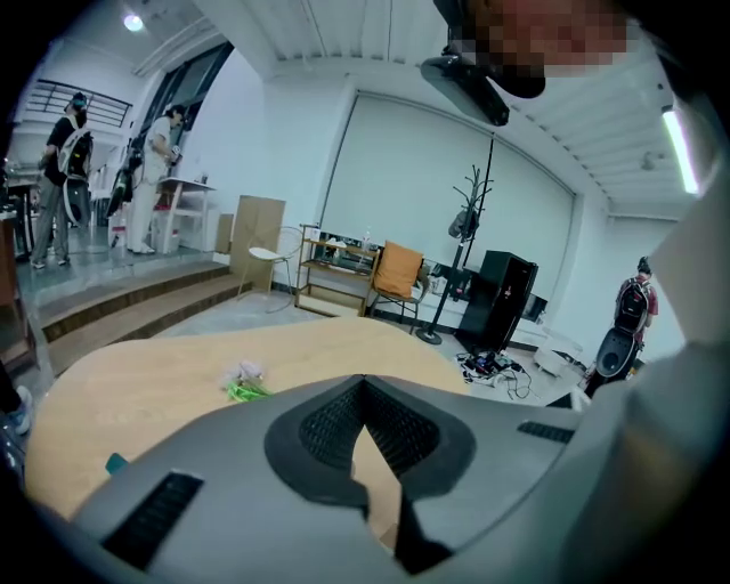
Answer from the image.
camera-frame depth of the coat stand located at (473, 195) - 130 cm.
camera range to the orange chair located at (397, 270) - 156 cm.
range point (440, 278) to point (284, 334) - 185 cm.
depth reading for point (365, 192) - 171 cm.
